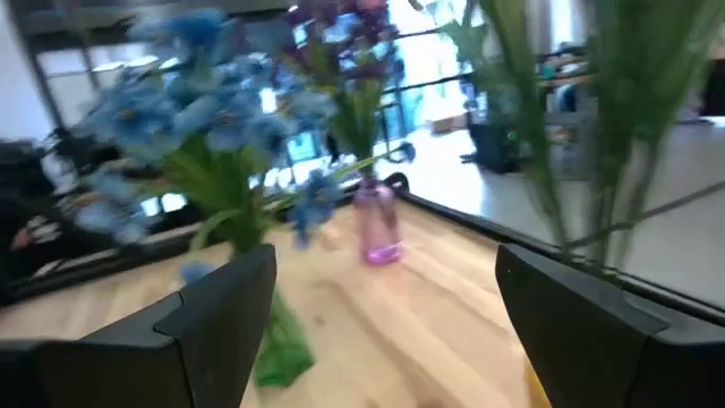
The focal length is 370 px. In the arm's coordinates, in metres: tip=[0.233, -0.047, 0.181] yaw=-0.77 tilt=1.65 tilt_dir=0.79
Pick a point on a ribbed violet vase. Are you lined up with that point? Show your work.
Ribbed violet vase: pixel (374, 202)
Spot straight below the gripper: below the image
Gap right in the image ≈ -0.010 m
Gap up in the image ≈ 0.392 m
Image right, in the arm's axes = (cos(yaw), sin(yaw)) = (cos(-0.77), sin(-0.77)) = (0.718, -0.696)
Image up, in the arm's axes = (-sin(yaw), cos(yaw)) = (0.696, 0.718)
Move = gap right * image right + gap up * image up = -0.010 * (0.718, -0.696) + 0.392 * (0.696, 0.718) = (0.266, 0.288) m
New position = tip + move = (0.233, -0.047) + (0.266, 0.288) = (0.499, 0.241) m
Distance to move = sqrt(0.266^2 + 0.288^2) = 0.392 m
Lined up (within 0.02 m)? 0.392 >= 0.02, so no
